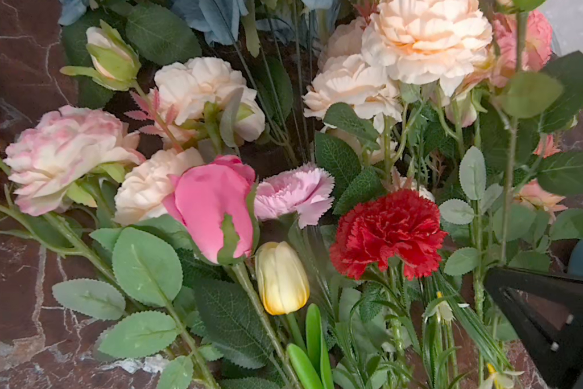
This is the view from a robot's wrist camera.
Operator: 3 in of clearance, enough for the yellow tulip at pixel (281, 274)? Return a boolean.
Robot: True
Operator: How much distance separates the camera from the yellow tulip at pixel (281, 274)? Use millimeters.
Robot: 241 mm.
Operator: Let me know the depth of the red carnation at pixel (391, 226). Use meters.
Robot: 0.227 m.
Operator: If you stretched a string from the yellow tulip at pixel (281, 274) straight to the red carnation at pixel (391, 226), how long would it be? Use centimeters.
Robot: 7.4 cm.
